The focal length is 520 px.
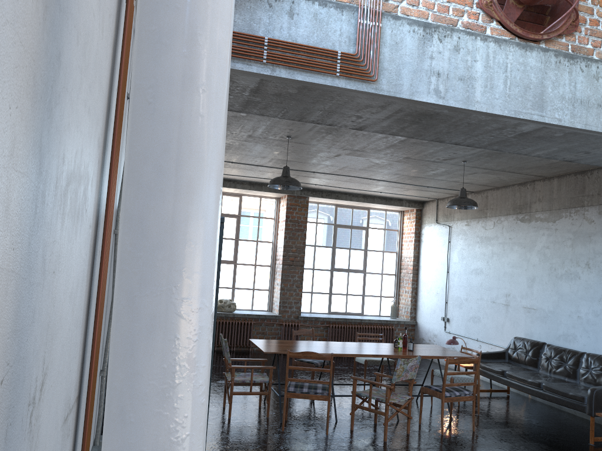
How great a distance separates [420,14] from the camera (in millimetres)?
4370

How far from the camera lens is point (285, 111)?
4773 mm

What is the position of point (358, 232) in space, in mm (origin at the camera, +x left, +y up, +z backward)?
(-1536, -195, -13828)

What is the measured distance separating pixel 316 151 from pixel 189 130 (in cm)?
779

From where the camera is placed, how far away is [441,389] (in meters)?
6.91

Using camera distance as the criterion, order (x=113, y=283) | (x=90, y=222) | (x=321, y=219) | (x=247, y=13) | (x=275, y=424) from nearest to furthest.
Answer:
(x=90, y=222)
(x=113, y=283)
(x=247, y=13)
(x=275, y=424)
(x=321, y=219)

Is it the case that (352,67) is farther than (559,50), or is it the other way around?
(559,50)

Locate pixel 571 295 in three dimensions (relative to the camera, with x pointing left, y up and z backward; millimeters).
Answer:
(-4404, -1143, -8482)

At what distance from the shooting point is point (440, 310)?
1222 cm

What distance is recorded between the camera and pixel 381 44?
13.6 feet

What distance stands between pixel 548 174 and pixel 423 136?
15.5 feet

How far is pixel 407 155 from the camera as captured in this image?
328 inches

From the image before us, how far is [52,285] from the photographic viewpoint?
3.47ft

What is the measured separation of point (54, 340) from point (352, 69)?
3.36 metres

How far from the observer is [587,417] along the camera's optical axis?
798 cm

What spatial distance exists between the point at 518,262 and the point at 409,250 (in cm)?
404

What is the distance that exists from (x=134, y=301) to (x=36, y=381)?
16.3 inches

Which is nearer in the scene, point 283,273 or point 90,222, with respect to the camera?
point 90,222

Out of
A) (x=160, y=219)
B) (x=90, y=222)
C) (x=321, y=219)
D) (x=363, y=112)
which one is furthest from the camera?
(x=321, y=219)

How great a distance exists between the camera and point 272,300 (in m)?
13.0

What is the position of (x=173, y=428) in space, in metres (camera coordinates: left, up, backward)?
(0.18, -0.28, -0.72)

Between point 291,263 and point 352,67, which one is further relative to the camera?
point 291,263

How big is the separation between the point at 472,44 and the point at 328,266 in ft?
31.3
